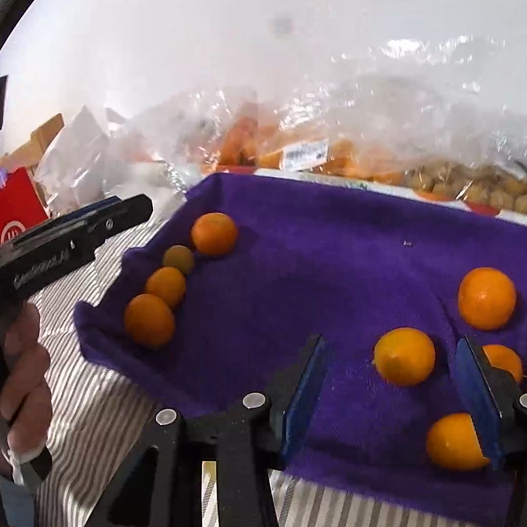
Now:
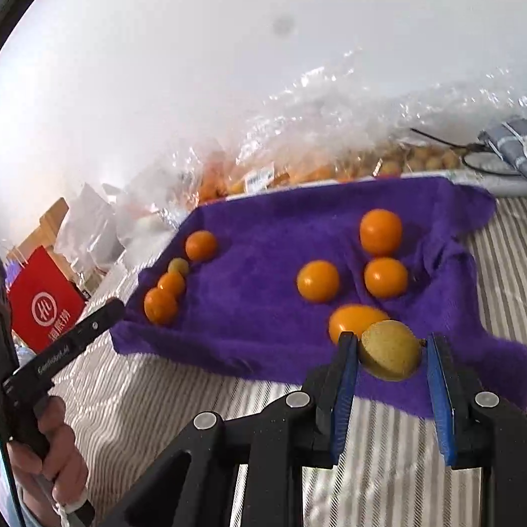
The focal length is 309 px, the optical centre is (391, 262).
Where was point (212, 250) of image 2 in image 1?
[229, 245]
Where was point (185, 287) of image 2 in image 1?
[185, 292]
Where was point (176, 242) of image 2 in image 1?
[180, 220]
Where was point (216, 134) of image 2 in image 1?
[256, 83]
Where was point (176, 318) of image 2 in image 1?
[171, 344]
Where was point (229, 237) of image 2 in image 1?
[254, 230]
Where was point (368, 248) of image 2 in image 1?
[472, 321]
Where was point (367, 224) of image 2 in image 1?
[477, 288]
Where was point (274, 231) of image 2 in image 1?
[319, 239]
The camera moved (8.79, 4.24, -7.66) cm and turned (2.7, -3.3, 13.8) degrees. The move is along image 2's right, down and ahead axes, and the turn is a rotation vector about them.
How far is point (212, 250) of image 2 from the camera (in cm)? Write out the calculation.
Match in image 1: (229, 245)
Lens distortion: too large to triangulate
Depth: about 32.0 cm
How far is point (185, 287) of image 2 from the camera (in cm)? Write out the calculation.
Match in image 1: (185, 292)
Lens distortion: too large to triangulate
Depth: about 28.5 cm
